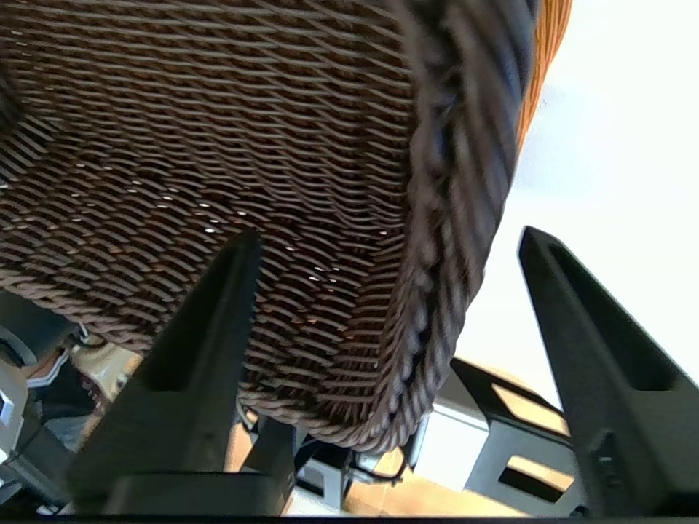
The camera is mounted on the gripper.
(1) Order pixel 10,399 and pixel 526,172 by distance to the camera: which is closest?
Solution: pixel 526,172
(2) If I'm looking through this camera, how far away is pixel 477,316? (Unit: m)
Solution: 0.347 m
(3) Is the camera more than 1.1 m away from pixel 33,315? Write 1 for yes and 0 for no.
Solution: 0
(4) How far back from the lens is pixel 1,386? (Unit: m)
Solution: 0.450 m
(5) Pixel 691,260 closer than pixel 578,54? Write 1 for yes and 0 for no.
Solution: 0
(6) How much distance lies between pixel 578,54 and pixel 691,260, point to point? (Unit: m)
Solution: 0.134 m
